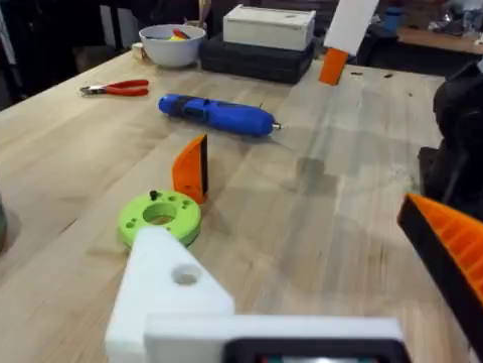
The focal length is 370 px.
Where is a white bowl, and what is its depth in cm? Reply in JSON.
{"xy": [173, 42], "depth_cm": 78.3}
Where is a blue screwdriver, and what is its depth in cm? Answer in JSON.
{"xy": [214, 114], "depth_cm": 58.8}
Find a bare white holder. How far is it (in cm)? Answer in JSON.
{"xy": [177, 287], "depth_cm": 12.4}
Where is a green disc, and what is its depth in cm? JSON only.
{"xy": [160, 216], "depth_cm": 42.3}
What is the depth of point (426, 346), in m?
0.307
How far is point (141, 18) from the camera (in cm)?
164.8
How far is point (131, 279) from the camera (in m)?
0.127
